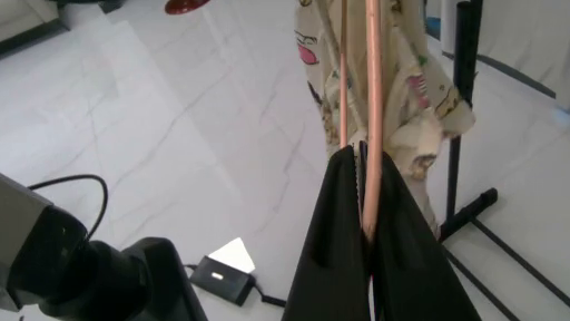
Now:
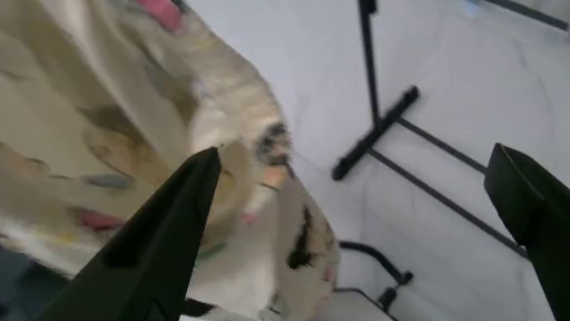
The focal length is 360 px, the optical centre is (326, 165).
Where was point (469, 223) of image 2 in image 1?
out of view
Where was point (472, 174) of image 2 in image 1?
[545, 294]
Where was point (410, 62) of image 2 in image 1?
[493, 163]
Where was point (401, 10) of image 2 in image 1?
[490, 109]
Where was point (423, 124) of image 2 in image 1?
[497, 229]
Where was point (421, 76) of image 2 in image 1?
[502, 178]
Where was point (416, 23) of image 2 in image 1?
[505, 125]
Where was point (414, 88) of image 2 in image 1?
[493, 191]
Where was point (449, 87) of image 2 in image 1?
[530, 195]
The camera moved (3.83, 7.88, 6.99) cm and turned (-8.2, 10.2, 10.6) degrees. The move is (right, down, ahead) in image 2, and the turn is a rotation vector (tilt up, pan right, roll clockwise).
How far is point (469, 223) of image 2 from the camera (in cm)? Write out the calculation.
In image 1: out of view, so can't triangulate
Estimated depth ≈ 96.1 cm
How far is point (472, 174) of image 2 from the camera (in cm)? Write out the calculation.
In image 1: (545, 294)
Lens distortion: small
With the camera's turn undone = (545, 294) rotated by (8.2, -10.2, -10.6) degrees = (473, 199)
Parallax in y = 199 - 174 = 25 px
Pixels from centre = 199 - 165 = 34 px
Depth = (focal length × move down - pixels from centre × move ahead) / parallax = (360 × 7.88 - 34 × 6.99) / 25 = (2836.8 - 237.66) / 25 = 2599.14 / 25 = 104.0 cm
